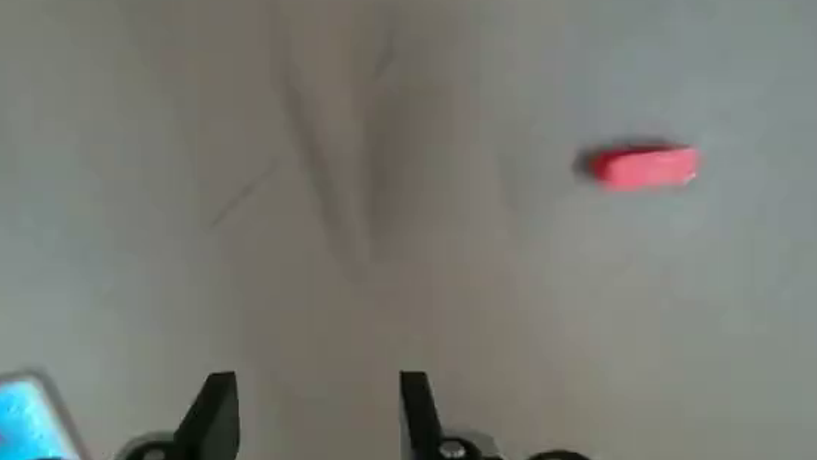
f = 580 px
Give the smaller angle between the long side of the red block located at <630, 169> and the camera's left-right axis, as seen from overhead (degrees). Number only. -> 1
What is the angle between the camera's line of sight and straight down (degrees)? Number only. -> 20
